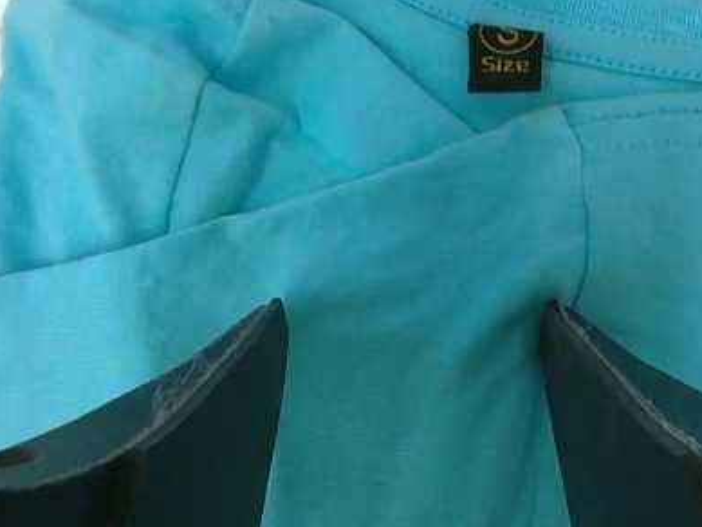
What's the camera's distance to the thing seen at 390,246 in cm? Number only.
15.2

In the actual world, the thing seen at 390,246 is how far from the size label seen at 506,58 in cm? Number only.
5.0

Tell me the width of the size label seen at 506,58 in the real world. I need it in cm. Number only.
1.6

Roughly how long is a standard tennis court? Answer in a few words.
About 24 metres

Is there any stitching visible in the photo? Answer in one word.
Yes

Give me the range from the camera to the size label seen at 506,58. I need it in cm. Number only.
15.8

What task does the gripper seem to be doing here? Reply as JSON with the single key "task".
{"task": "handling or folding a shirt"}

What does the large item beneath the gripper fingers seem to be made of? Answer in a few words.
Soft knit fabric, likely cotton

